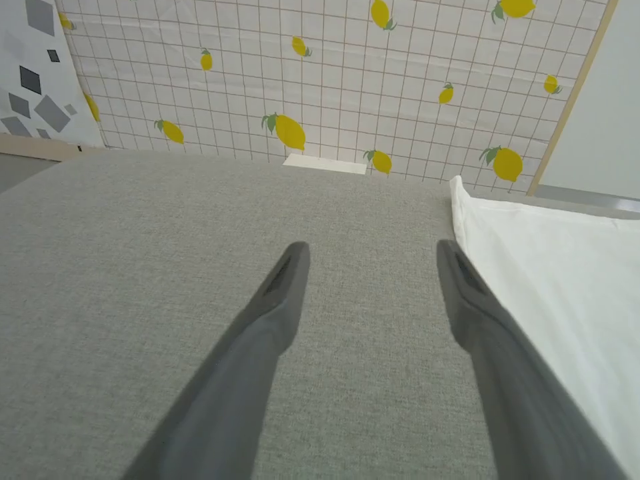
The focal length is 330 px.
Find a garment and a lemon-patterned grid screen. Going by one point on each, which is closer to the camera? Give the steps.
Garment: pixel (603, 306), depth: about 24.3 cm
Lemon-patterned grid screen: pixel (336, 81), depth: about 80.1 cm
Comparison: 24.3 < 80.1
Closer to the camera: garment
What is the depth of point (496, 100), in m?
0.788
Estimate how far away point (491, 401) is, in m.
0.069
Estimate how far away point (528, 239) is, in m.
0.309
